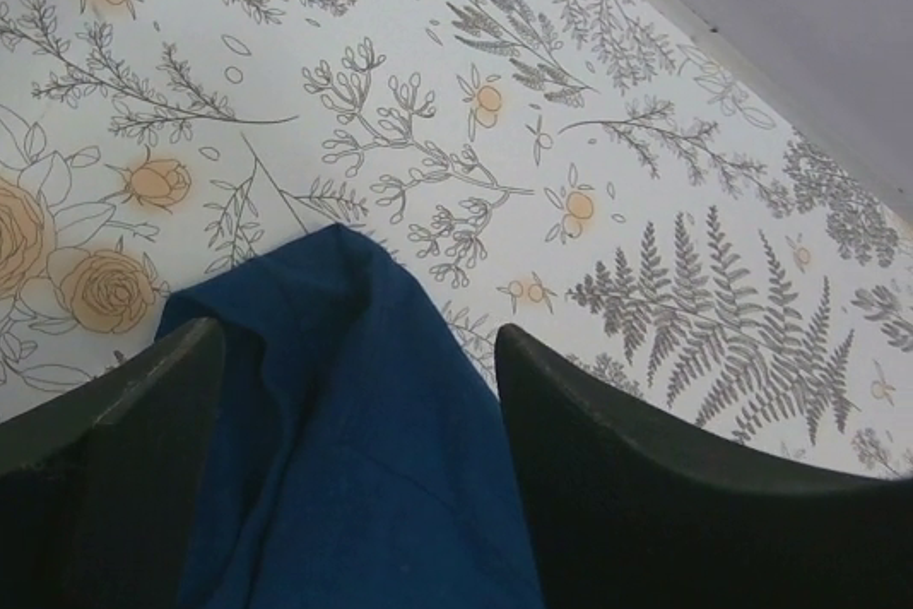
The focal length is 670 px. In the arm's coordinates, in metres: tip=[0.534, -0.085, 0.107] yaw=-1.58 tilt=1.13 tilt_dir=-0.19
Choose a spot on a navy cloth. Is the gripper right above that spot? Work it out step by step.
Navy cloth: at (359, 534)
Spot straight below the gripper: (275, 358)
Error right in the picture ≈ 0.032 m
Error up in the picture ≈ -0.057 m
Picture right, in the arm's axes = (cos(yaw), sin(yaw)) = (cos(-1.58), sin(-1.58)) = (-0.009, -1.000)
Picture up, in the arm's axes = (-sin(yaw), cos(yaw)) = (1.000, -0.009)
Move = error right × picture right + error up × picture up = 0.032 × (-0.009, -1.000) + (-0.057) × (1.000, -0.009) = (-0.057, -0.031) m
Target = tip + move = (0.534, -0.085) + (-0.057, -0.031) = (0.477, -0.116) m
Length of the move = √((-0.057)² + (-0.031)²) = 0.065 m
Lined up (within 0.02 m)? 0.065 ≥ 0.02, so no
